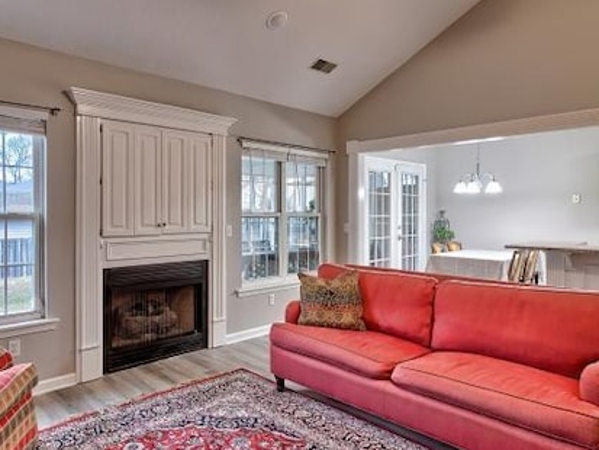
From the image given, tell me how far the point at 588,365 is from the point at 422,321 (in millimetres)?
970

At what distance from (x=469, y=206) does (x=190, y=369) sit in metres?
5.67

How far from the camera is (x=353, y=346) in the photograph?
9.79 ft

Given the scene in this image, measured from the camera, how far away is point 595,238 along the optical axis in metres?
6.45

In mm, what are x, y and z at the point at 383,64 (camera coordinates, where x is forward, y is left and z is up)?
(5010, -912, 1759)

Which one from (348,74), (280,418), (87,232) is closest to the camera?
(280,418)

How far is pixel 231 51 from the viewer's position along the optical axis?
4071 mm

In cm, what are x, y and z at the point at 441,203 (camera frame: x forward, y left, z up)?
(811, -249, 37)

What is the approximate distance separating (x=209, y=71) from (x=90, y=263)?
2067 mm

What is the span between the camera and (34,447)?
2.41m

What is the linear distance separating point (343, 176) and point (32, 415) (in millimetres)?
4299

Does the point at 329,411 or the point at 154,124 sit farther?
the point at 154,124

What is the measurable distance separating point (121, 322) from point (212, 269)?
101cm

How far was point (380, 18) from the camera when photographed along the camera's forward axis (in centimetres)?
427

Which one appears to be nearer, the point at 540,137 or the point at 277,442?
the point at 277,442

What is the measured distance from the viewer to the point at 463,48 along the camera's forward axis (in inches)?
181

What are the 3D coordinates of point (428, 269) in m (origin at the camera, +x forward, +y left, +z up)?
(6.48, -1.81, -0.63)

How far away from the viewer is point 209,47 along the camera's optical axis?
12.9 feet

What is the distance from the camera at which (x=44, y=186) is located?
11.1 ft

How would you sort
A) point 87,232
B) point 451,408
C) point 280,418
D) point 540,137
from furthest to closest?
point 540,137, point 87,232, point 280,418, point 451,408

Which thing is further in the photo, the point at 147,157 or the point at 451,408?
the point at 147,157

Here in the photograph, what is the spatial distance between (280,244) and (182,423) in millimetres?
2724

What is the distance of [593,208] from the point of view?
6478 mm
